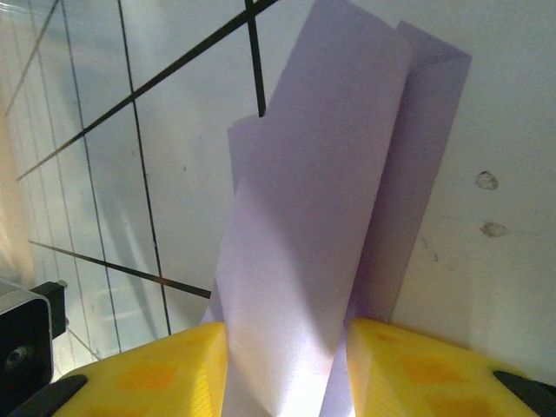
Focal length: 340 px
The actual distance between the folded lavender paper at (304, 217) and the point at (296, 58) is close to 4 cm.
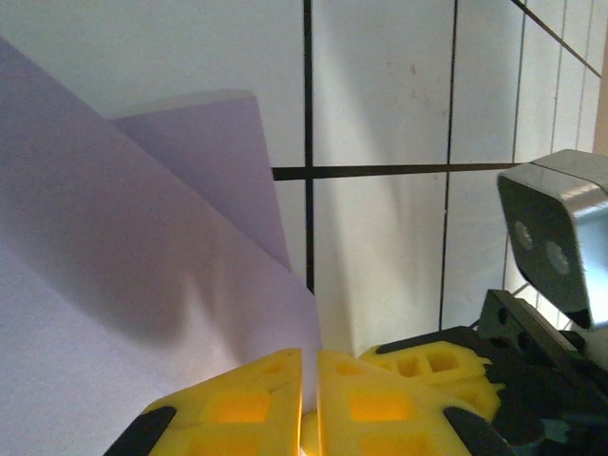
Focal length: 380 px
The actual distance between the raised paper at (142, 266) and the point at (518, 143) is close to 27 cm.
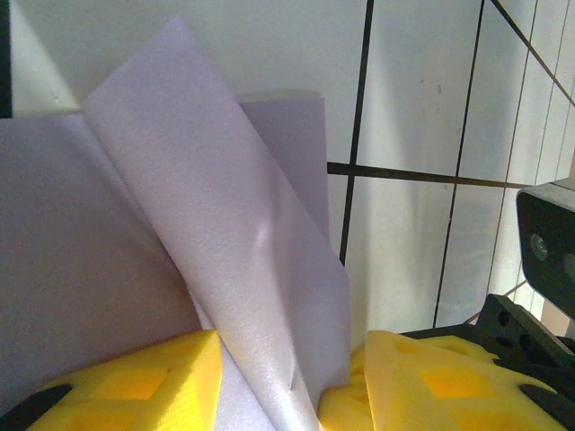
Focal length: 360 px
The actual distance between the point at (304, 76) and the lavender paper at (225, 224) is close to 5 cm.
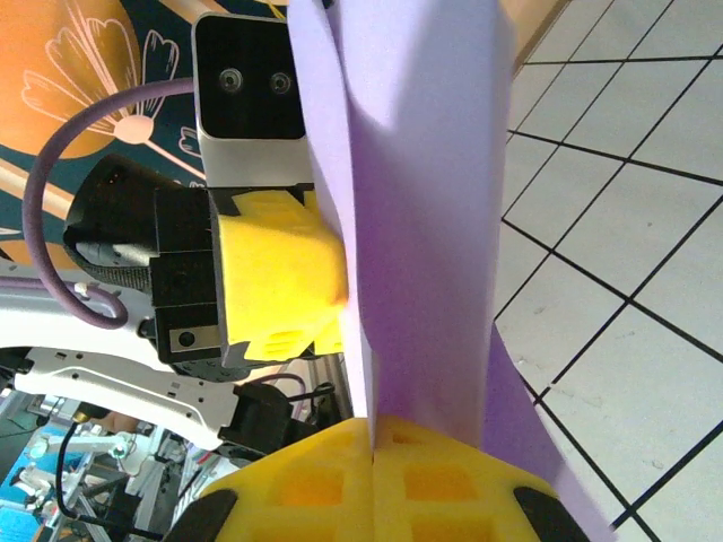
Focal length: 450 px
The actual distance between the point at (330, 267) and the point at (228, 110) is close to 8 cm.
